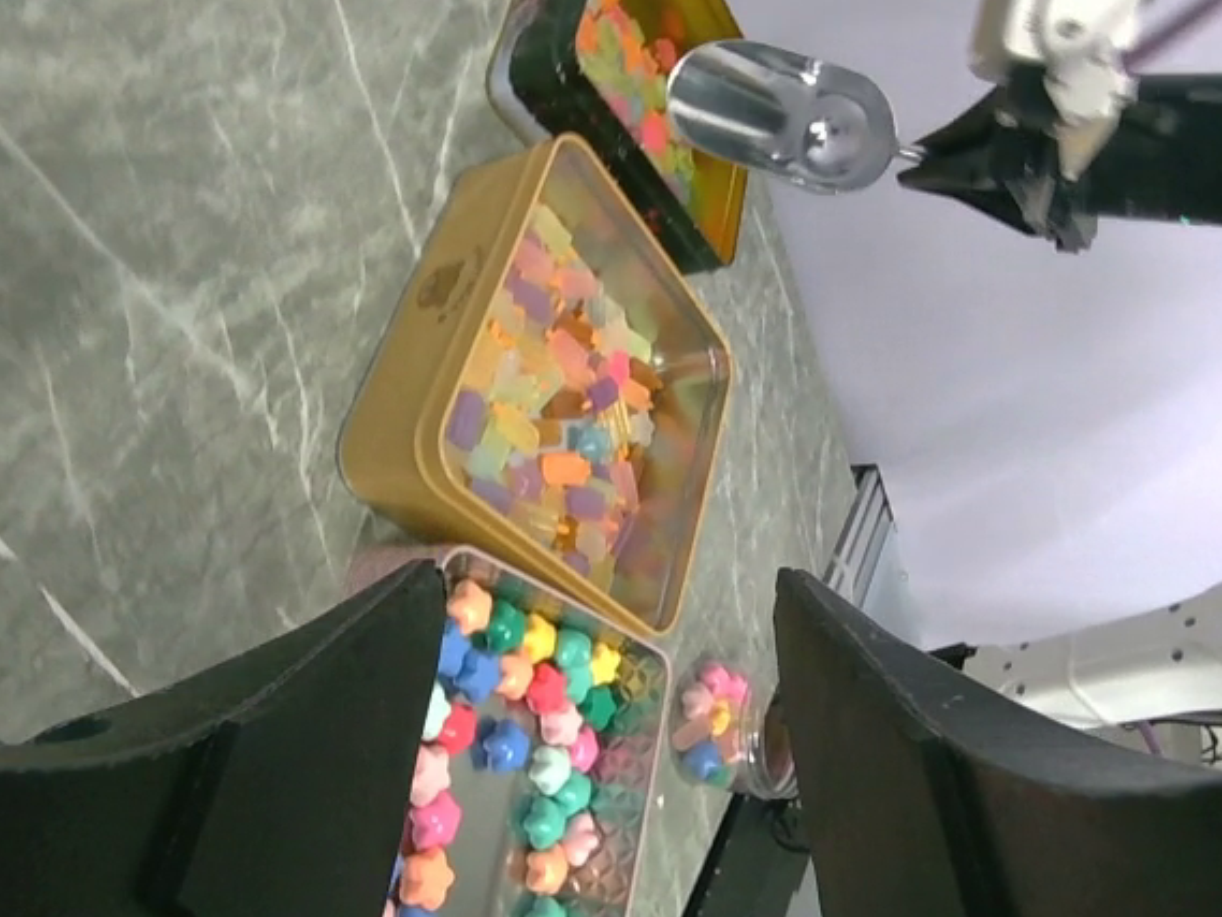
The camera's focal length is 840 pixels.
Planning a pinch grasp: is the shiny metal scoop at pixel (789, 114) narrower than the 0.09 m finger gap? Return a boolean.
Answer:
True
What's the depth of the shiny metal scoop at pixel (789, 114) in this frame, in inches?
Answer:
Its depth is about 15.9 in.
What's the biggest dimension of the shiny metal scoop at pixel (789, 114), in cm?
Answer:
Maybe 12.8 cm.
